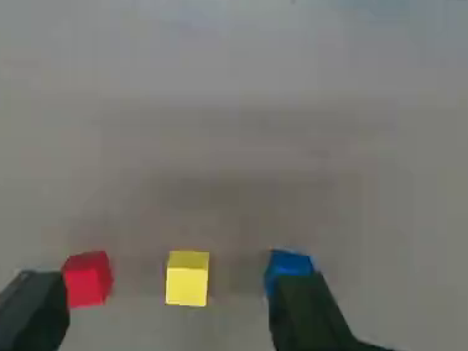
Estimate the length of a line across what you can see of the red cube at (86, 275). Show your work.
Real span ≈ 6.7 cm
Endpoints: (83, 252), (92, 306)
Apparent span = sqrt((92 - 83)^2 + (306 - 252)^2) = 55 px
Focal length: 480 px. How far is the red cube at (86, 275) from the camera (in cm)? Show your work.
Depth = focal length * real span / apparent span = 480 * 6.7 / 55 = 58.5 cm
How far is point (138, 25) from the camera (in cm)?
55.5
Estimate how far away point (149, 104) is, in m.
0.575
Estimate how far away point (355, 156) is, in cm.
57.8
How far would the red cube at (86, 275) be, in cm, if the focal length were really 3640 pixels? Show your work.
Depth = focal length * real span / apparent span = 3640 * 6.7 / 55 = 443.4 cm
